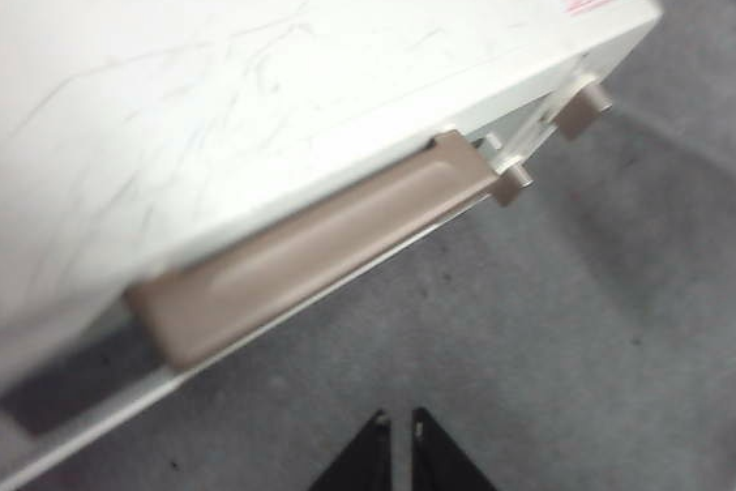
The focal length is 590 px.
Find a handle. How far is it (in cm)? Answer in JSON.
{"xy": [197, 310], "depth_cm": 16.6}
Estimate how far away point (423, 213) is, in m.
0.20
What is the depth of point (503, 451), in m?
0.39
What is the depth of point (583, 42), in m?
0.26
